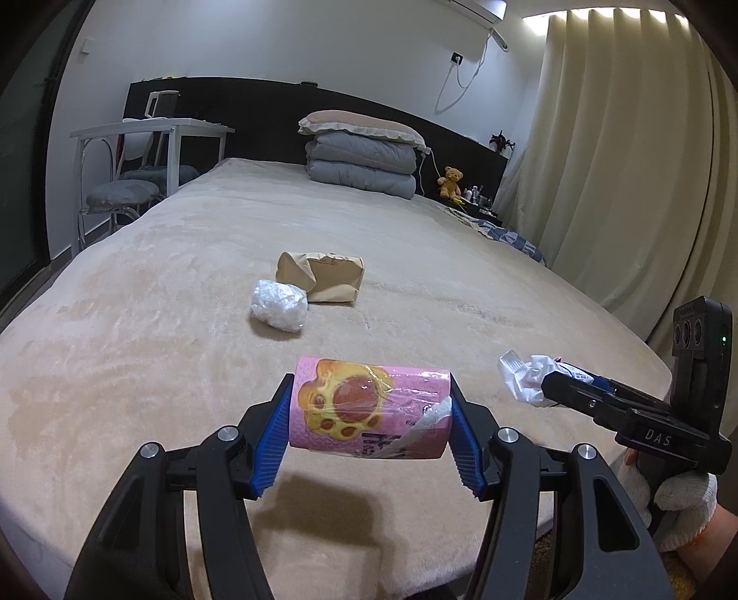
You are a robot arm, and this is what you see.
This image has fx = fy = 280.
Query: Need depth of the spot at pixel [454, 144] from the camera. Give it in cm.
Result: 189 cm
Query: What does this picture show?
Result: It shows a bedroom where two hand-held or robotic grippers are picking up items over a bed.
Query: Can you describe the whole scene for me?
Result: A black gripper with blue pads holds a pink printed package above a large beige bed, where a crumpled brown paper item and some white crumpled pieces lie. A second gripper, held by a gloved hand, grips something white on the right. Folded grey bedding with a pillow on top, a teddy bear, a white table with a chair, and long pale curtains are in the background.
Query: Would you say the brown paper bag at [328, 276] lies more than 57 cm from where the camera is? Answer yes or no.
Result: no
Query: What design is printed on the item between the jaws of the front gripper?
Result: It has a yellow and brown paw-shaped picture on a pink background.
